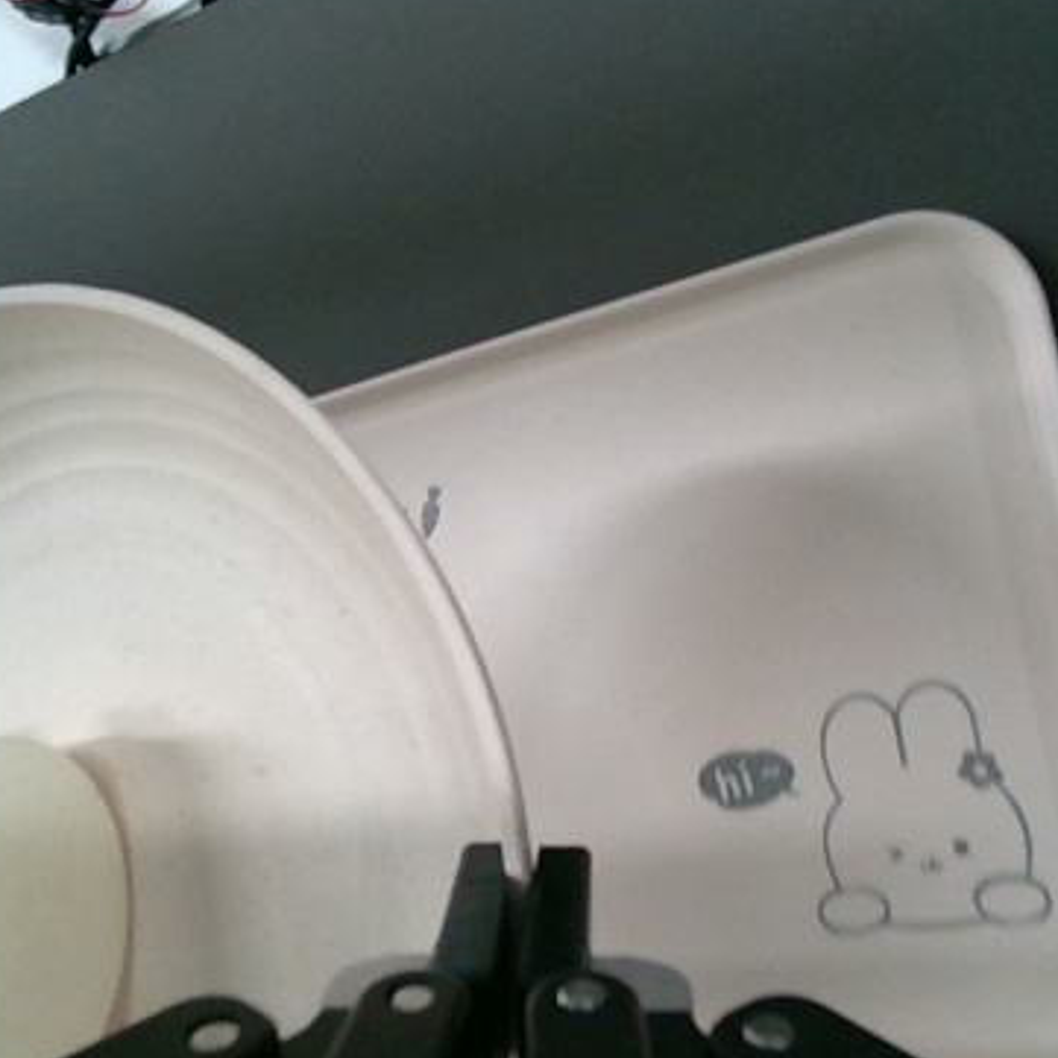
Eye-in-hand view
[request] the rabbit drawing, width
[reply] 4.7 centimetres
